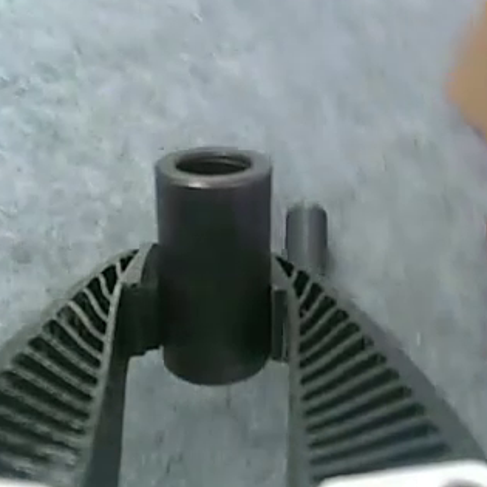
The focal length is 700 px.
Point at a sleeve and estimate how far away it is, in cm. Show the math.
Location: (211, 220)
Endpoints: (213, 147), (213, 385)
Size in pixels = 385 - 147 = 238 px
Physical size ≈ 4.3 cm
Depth = focal length * physical size / size in pixels = 700 * 4.3 / 238 = 12.6 cm
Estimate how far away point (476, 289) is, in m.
0.298
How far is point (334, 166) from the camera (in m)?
0.332
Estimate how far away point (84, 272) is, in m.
0.277
